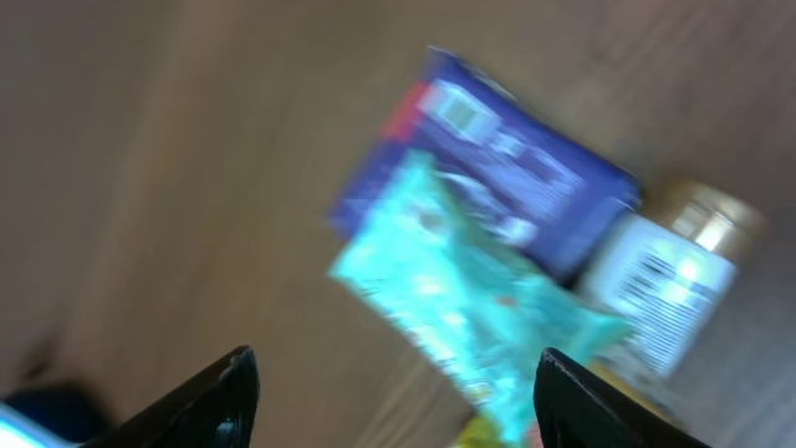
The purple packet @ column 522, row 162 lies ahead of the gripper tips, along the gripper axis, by 126 millimetres.
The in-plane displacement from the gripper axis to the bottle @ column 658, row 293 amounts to 125 millimetres right and 38 millimetres down.
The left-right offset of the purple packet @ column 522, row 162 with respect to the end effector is 64 millimetres right.
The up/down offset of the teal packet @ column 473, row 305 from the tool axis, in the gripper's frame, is 53 millimetres down.
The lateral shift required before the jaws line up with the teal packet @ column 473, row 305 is 40 millimetres right.
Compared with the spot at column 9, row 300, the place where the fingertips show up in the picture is lower.
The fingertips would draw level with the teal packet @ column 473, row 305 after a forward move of 98 millimetres.
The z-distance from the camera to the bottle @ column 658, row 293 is 190 millimetres.
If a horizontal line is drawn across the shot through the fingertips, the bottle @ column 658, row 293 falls above it.
